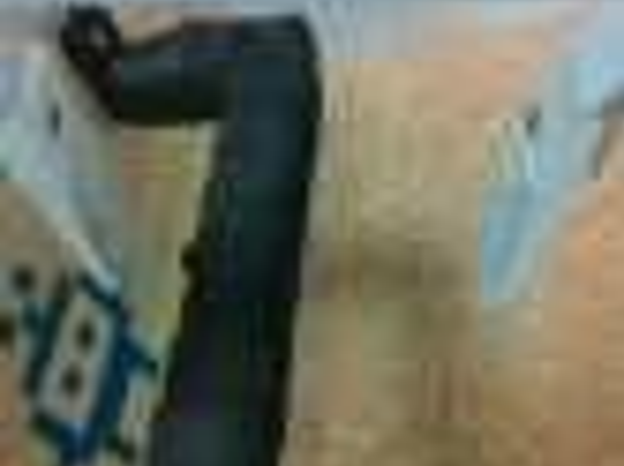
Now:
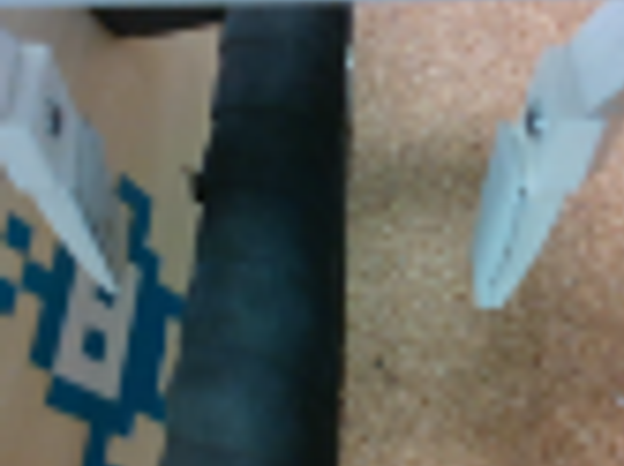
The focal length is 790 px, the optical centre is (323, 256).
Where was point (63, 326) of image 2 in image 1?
[49, 364]
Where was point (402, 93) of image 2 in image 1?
[351, 194]
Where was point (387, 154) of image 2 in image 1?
[335, 244]
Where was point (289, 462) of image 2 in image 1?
out of view
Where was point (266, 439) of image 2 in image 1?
[232, 461]
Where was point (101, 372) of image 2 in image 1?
[74, 408]
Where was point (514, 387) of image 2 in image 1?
[426, 458]
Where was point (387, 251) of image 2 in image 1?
[326, 330]
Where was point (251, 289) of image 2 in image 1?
[228, 342]
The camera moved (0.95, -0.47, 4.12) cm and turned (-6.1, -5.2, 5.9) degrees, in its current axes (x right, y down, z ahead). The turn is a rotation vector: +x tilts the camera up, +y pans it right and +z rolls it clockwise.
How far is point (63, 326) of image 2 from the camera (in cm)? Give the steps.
In image 1: (49, 364)
Lens distortion: small
Corrected for the turn = (49, 364) rotated by (6.1, 5.2, -5.9) degrees = (137, 301)
Disparity in x = 137 - 63 = 74 px
Pixels from centre = 137 - 323 = -186 px
Depth = (focal length * move right - pixels from centre * move ahead) / disparity = (790 * 0.95 - (-186) * 4.12) / 74 = (750.5 - (-766.32)) / 74 = 1516.82 / 74 = 20.5 cm
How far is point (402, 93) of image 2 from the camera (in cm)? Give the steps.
In image 1: (351, 194)
Lens distortion: small
Corrected for the turn = (351, 194) rotated by (6.1, 5.2, -5.9) degrees = (413, 101)
Disparity in x = 413 - 402 = 11 px
Pixels from centre = 413 - 323 = 90 px
Depth = (focal length * move right - pixels from centre * move ahead) / disparity = (790 * 0.95 - 90 * 4.12) / 11 = (750.5 - 370.8) / 11 = 379.7 / 11 = 34.5 cm
